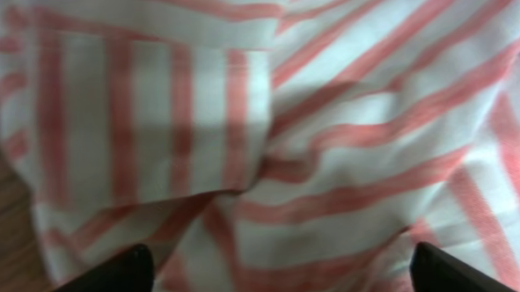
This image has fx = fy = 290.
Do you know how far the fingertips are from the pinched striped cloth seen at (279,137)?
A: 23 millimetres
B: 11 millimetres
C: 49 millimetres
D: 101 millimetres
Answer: C
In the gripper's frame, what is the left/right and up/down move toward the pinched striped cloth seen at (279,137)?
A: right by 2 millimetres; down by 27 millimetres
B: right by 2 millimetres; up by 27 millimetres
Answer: B
